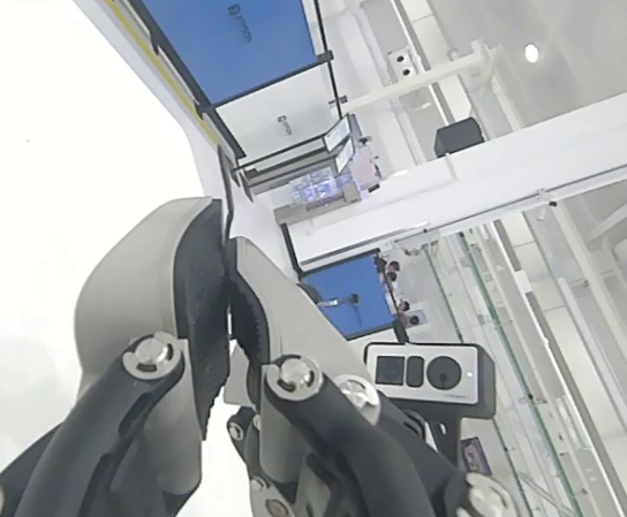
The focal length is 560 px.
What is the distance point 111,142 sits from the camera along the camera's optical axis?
0.454 metres

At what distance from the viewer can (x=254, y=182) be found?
13.625 feet

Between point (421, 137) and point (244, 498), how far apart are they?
574.9cm

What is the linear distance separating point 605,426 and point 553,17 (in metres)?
4.066

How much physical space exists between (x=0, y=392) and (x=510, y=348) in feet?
20.938

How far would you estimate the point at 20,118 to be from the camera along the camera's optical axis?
313 millimetres

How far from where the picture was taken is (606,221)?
550.5cm

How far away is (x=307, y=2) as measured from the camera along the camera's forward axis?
2789 millimetres

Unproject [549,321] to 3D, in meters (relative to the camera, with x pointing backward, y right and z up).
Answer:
(-6.108, 2.463, -0.659)

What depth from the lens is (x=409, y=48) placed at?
5934 mm

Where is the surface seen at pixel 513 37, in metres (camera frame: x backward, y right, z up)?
(-5.624, 1.994, 2.282)

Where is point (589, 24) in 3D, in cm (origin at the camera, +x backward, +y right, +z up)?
(-482.8, 232.0, 203.2)

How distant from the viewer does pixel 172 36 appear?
2630 millimetres

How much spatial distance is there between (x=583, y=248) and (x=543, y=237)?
37.5cm

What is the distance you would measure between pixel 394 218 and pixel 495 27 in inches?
104.34

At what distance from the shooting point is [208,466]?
0.448 m

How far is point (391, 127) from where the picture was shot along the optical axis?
5851 millimetres

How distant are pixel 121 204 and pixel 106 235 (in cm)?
5.8
